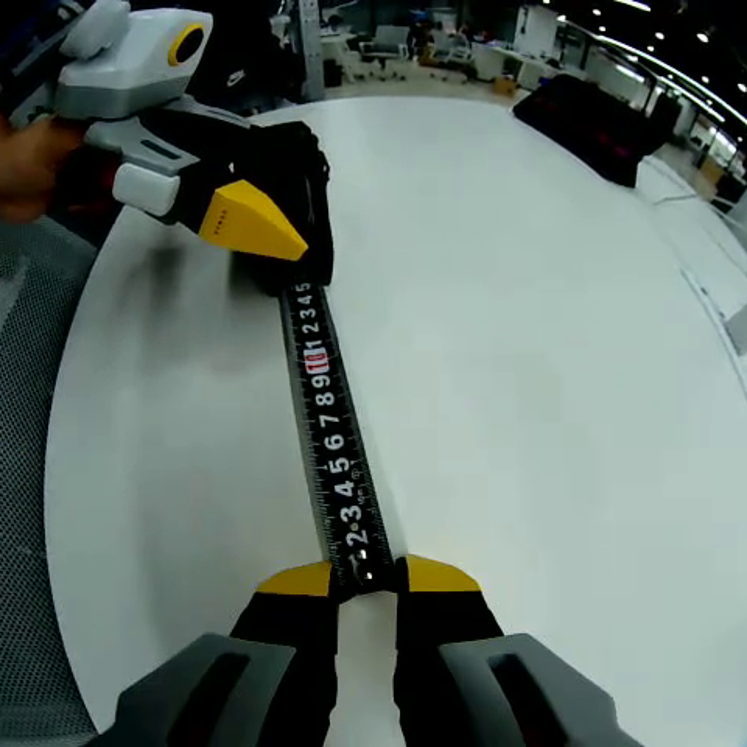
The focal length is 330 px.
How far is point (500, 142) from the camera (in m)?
0.262
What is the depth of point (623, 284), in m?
0.182
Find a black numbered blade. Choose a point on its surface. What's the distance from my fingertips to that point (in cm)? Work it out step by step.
Where the fingertips would meet: pixel (377, 546), depth ≈ 12.5 cm
Black numbered blade: pixel (344, 501), depth ≈ 11.5 cm
Forward = object depth − fingertip depth = 11.5 − 12.5 = -1.0 cm
Right of the fingertips ≈ -1.2 cm
Down from the fingertips ≈ -2.3 cm
Distance = √(forward² + right² + down²) = √((-1.0)² + (-1.2)² + (-2.3)²) = 2.8 cm
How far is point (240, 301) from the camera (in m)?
0.176
